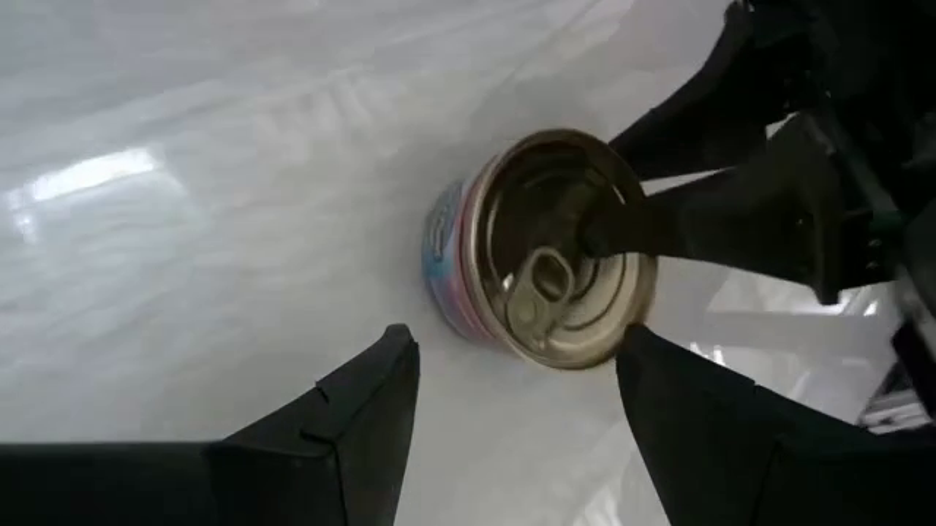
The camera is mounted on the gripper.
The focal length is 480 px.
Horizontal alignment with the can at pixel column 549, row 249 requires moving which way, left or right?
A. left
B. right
B
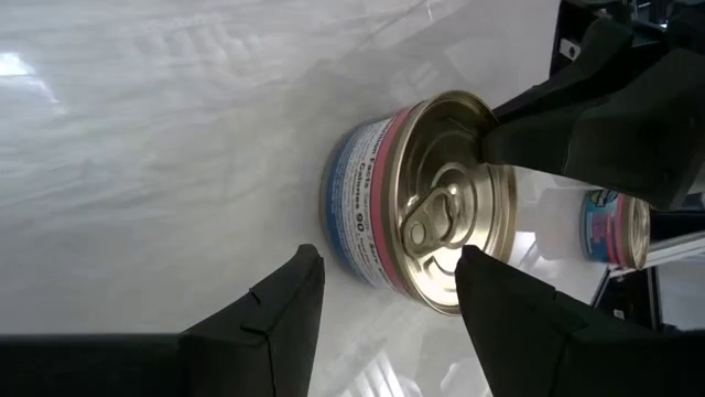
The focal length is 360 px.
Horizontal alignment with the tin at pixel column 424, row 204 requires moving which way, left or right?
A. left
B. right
B
